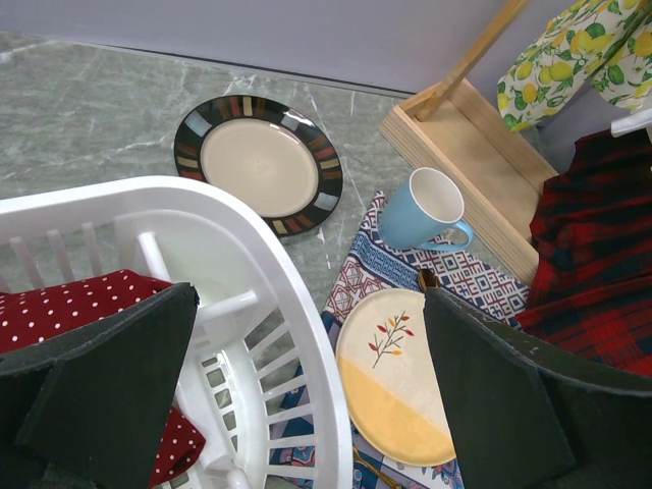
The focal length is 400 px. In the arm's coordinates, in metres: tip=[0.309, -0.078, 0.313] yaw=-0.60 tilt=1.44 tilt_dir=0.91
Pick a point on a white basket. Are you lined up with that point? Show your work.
White basket: at (276, 265)
Going straight down, the gripper lands at: (207, 405)
Error right in the image ≈ 0.022 m
Error up in the image ≈ 0.088 m
Image right, in the arm's axes = (cos(yaw), sin(yaw)) = (cos(-0.60), sin(-0.60)) = (0.825, -0.565)
Image up, in the arm's axes = (-sin(yaw), cos(yaw)) = (0.565, 0.825)
Move = error right × image right + error up × image up = 0.022 × (0.825, -0.565) + 0.088 × (0.565, 0.825) = (0.068, 0.060) m
Target = tip + move = (0.309, -0.078) + (0.068, 0.060) = (0.377, -0.018) m
Distance to move = √(0.068² + 0.060²) = 0.091 m
Lined up (within 0.02 m)? 0.091 ≥ 0.02, so no
